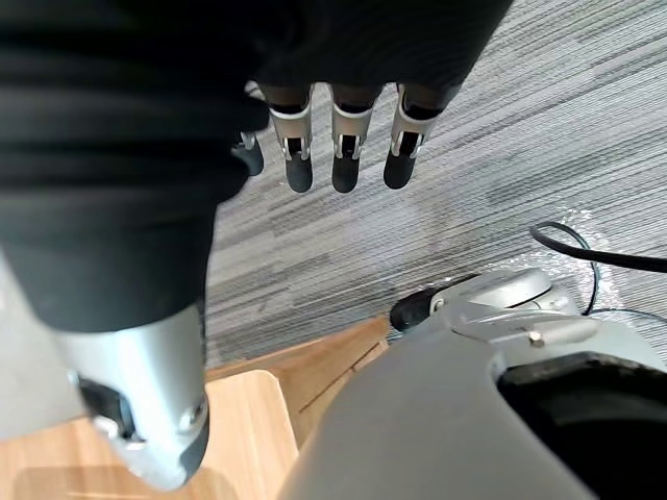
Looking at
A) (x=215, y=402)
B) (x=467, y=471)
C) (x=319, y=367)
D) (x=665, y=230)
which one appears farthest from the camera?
(x=665, y=230)

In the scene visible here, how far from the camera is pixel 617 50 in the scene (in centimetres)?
54.0

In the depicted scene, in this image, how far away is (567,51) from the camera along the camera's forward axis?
56.4 cm

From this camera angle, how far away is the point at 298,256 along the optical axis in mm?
732

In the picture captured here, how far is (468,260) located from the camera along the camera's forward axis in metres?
0.611

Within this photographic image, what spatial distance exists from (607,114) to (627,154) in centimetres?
8.0

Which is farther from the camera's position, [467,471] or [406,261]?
[406,261]

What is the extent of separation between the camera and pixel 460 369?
0.422ft

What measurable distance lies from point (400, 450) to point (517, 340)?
0.089 meters

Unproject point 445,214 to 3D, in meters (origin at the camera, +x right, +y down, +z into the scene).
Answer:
(0.239, -0.096, 0.625)

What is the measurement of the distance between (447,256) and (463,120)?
0.269 m

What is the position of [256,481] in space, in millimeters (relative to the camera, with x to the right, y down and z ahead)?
(-50, 160, 228)

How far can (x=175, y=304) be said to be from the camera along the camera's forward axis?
0.060 metres

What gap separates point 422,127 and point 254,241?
0.673m

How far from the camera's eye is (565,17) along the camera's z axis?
1.852ft

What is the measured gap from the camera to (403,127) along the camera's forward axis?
13.7 centimetres

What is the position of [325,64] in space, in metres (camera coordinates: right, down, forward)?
(0.000, -0.039, 0.061)

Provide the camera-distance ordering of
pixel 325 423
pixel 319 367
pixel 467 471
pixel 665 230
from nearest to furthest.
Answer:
1. pixel 467 471
2. pixel 325 423
3. pixel 319 367
4. pixel 665 230

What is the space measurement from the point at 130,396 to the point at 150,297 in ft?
0.078

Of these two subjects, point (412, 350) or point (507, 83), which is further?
point (507, 83)

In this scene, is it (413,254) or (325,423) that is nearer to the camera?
(325,423)

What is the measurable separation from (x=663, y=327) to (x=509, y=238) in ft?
0.951

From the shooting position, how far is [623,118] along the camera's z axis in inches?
21.18
